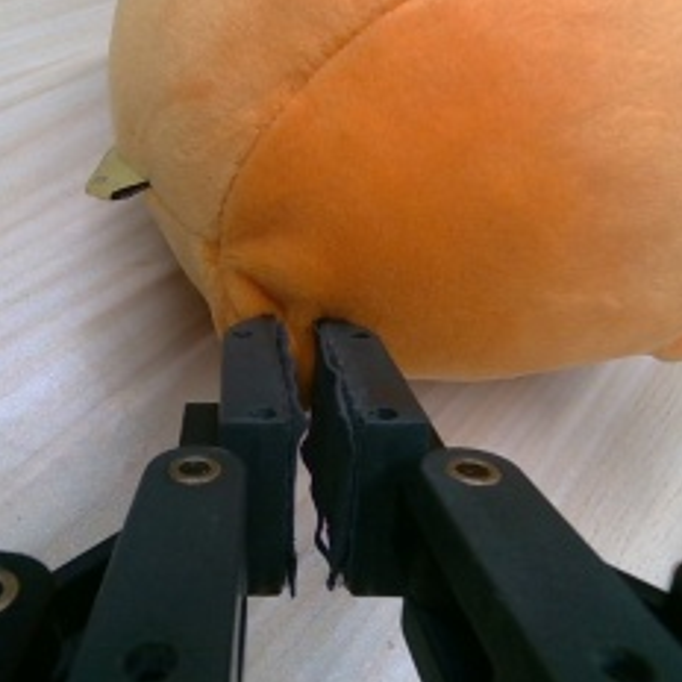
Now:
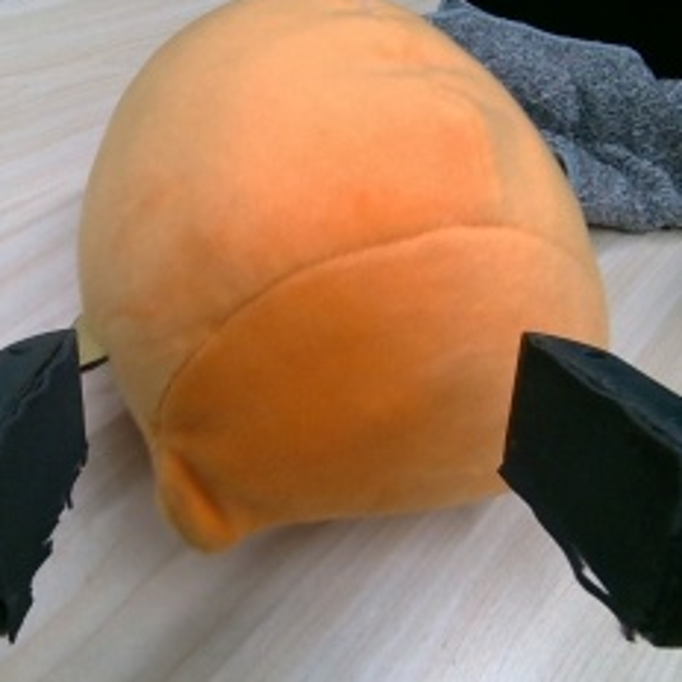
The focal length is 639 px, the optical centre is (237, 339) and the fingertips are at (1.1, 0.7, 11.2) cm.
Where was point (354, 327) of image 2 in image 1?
[485, 69]
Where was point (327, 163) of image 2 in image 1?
out of view
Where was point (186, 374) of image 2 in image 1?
[258, 154]
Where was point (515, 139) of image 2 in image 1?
out of view
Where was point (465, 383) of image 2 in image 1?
[620, 161]
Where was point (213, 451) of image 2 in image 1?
[291, 255]
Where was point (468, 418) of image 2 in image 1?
[618, 216]
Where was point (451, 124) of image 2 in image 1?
out of view
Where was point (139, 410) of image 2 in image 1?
[192, 230]
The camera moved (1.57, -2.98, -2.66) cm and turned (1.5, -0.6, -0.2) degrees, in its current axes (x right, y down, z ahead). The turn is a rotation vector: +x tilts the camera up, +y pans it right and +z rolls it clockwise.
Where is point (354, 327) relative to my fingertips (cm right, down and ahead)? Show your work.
In image 1: (485, 69)
Lens distortion: small
With the camera's turn undone = (485, 69) rotated by (-1.5, 0.6, 0.2) degrees = (491, 88)
Disparity in y = 88 - 327 = -239 px
Pixels from centre = 88 - 339 = -251 px
Depth = (focal length * move down - pixels from centre * move ahead) / disparity = (639 * (-2.98) - (-251) * (-2.66)) / (-239) = (-1904.22 - 667.66) / (-239) = -2571.88 / (-239) = 10.8 cm
Right of the camera = (x - centre x) * depth / focal length = (354 - 237) * 10.8 / 639 = 2.0 cm
Down from the camera = (y - centre y) * depth / focal length = (327 - 339) * 10.8 / 639 = -0.2 cm
Offset = (right, down, depth) - fingertips = (2.0, -0.2, 10.8) - (1.1, 0.7, 11.2) = (0.9, -0.9, -0.4) cm
Would the fingertips close on that exact spot? yes
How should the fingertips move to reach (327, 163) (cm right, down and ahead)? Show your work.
In image 1: out of view, so can't triangulate
Estimated depth ≈ 11.5 cm
Right of the camera = (x - centre x) * depth / focal length = (327 - 237) * 11.5 / 639 = 1.6 cm
Down from the camera = (y - centre y) * depth / focal length = (163 - 339) * 11.5 / 639 = -3.2 cm
Offset = (right, down, depth) - fingertips = (1.6, -3.2, 11.5) - (1.1, 0.7, 11.2) = (0.5, -3.9, 0.3) cm
Would the fingertips close on that exact spot? no
